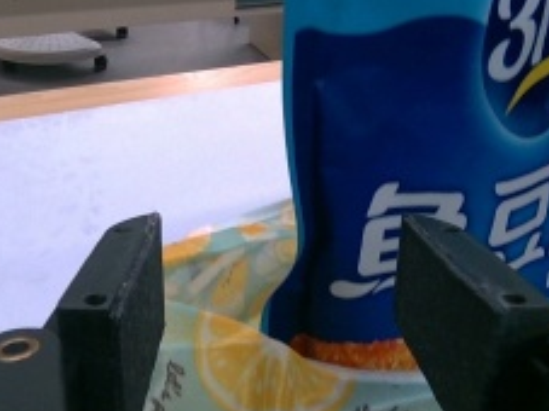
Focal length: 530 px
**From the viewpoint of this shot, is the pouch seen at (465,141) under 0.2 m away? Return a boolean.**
True

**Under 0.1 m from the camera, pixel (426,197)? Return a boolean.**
False

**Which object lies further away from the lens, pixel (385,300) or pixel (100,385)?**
pixel (385,300)

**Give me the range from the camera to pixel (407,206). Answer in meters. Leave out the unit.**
0.159

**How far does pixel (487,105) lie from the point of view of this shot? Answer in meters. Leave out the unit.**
0.156

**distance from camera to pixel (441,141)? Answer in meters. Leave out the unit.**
0.154

